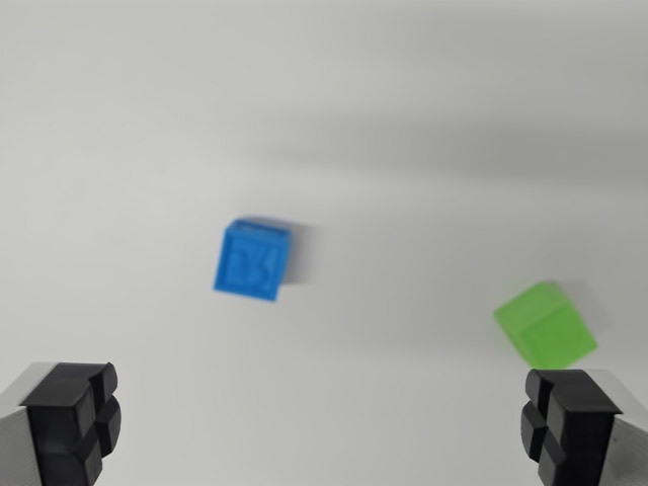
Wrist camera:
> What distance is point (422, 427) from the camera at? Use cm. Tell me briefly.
Roughly 50.2 centimeters from the viewpoint.
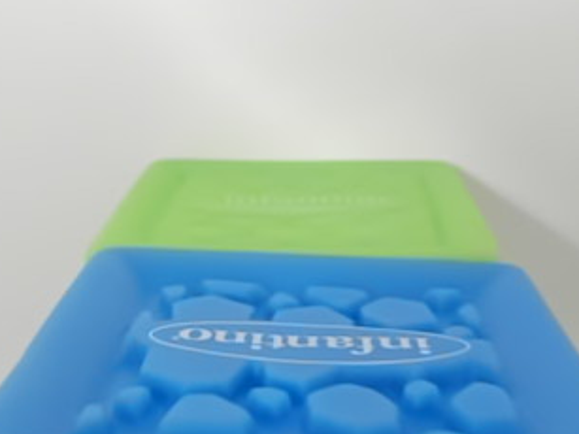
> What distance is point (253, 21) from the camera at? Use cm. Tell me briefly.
Roughly 15.7 centimeters from the viewpoint.
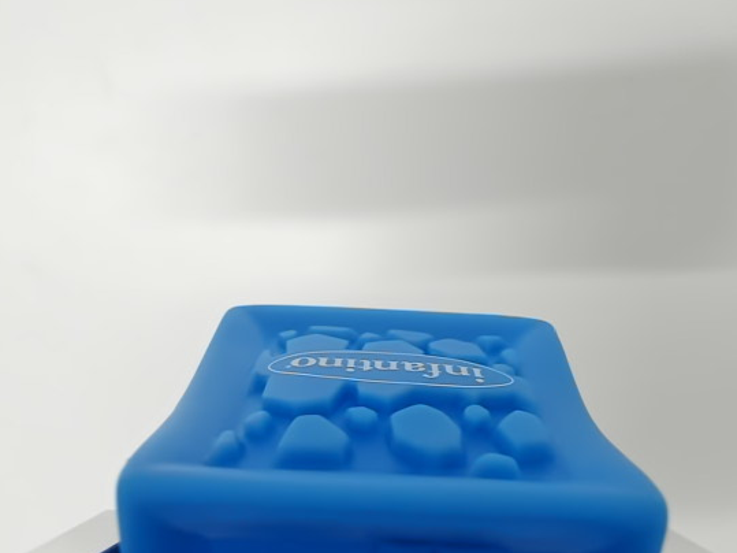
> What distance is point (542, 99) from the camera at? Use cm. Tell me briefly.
Roughly 24.3 centimeters from the viewpoint.
